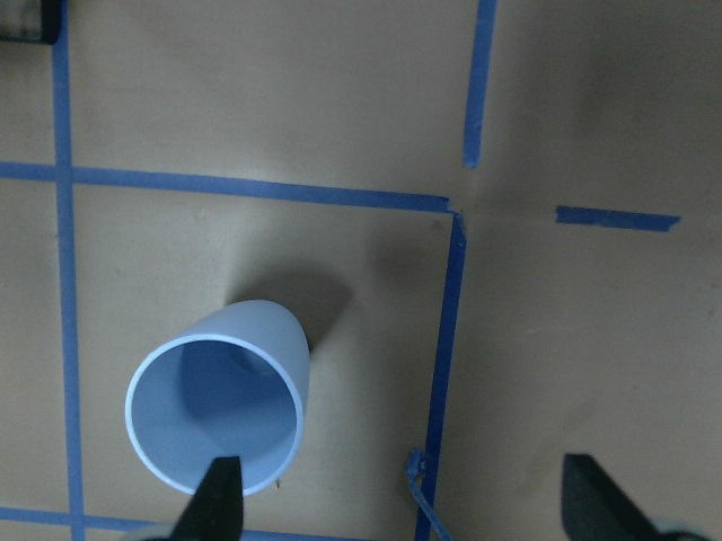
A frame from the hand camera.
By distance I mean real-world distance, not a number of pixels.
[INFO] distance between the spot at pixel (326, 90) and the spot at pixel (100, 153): 5 inches.
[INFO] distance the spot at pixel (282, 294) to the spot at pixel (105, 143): 5 inches.
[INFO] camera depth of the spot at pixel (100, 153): 12 inches.
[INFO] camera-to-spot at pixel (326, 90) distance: 12 inches.
